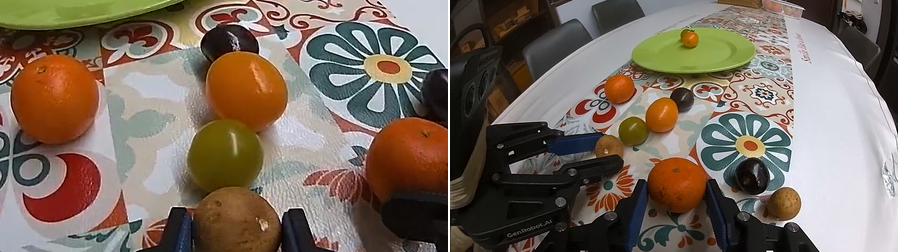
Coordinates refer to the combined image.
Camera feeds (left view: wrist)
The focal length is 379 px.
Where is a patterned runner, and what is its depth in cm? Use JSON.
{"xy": [369, 75], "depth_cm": 19.1}
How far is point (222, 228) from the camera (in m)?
0.107
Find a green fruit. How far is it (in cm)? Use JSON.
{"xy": [225, 155], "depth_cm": 12.9}
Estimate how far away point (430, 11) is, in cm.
24.4
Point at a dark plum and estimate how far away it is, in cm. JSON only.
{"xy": [230, 43], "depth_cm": 17.2}
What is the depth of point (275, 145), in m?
0.158
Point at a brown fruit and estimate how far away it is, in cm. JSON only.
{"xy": [237, 229], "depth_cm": 10.7}
